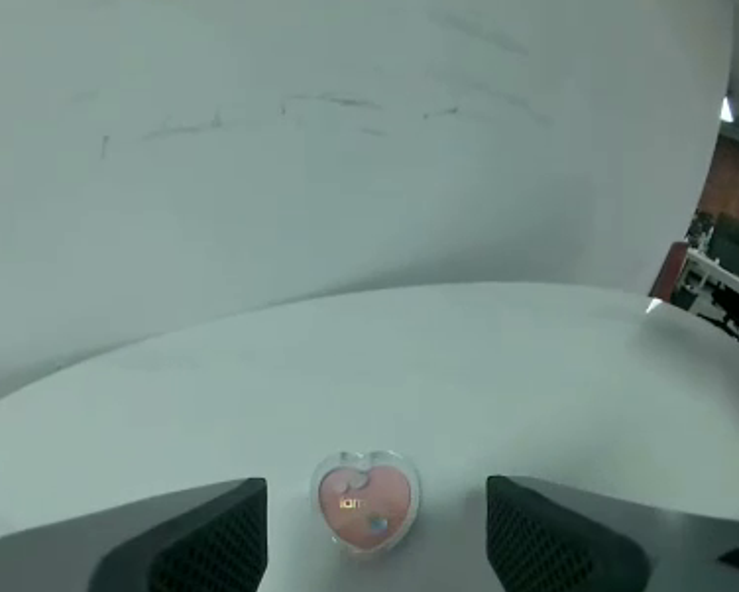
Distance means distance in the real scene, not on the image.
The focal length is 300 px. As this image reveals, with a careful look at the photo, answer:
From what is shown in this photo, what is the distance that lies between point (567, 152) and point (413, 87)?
278mm

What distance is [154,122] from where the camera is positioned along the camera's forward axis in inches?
6.87

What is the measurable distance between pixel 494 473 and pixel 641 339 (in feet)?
0.892

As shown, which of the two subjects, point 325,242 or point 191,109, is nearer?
point 191,109

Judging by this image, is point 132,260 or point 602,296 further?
point 602,296

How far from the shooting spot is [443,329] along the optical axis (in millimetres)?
262

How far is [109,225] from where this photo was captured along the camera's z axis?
18.6 centimetres

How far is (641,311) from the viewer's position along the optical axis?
0.318 m

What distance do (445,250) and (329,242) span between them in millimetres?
147

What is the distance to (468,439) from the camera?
0.535 ft

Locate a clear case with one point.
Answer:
[366, 504]

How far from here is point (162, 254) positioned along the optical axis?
21.6cm

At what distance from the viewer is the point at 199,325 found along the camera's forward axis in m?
0.253

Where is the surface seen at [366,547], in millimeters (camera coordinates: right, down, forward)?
(-2, 115, 108)

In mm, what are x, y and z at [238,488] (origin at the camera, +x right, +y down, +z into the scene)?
(-38, 54, 70)

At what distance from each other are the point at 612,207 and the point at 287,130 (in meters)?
0.624

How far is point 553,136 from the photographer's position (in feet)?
1.144

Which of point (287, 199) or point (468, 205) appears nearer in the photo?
point (287, 199)
